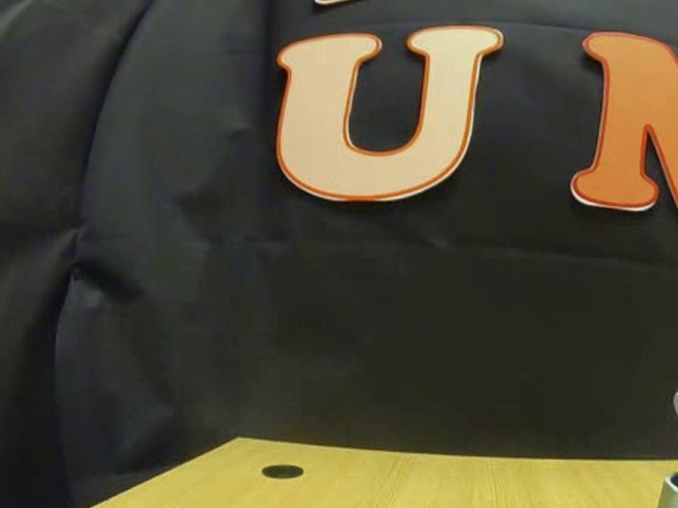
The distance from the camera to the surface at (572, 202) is 60.7 centimetres.
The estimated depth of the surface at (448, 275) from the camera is 65.1 centimetres.
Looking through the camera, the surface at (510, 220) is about 63.0 centimetres away.
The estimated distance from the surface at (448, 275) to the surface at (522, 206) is 14.7 centimetres.
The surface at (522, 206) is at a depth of 62.5 centimetres.
